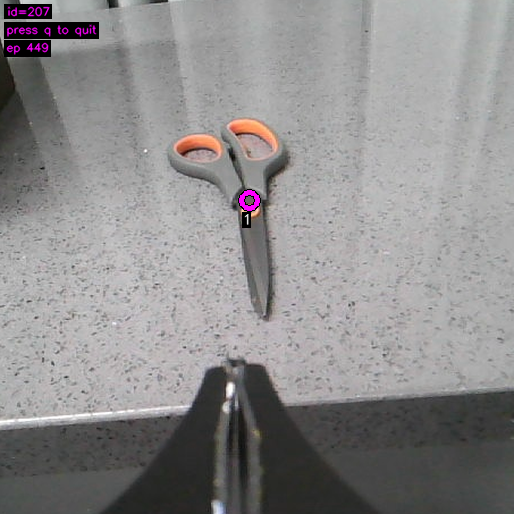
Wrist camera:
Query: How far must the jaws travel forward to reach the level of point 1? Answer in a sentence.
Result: The along-axis distance from the fingertips to point 1 works out to 9.0 inches.
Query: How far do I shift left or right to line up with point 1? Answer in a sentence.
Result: Seen from the wrist camera, point 1 is offset from the fingertips by 0.4 inches right.
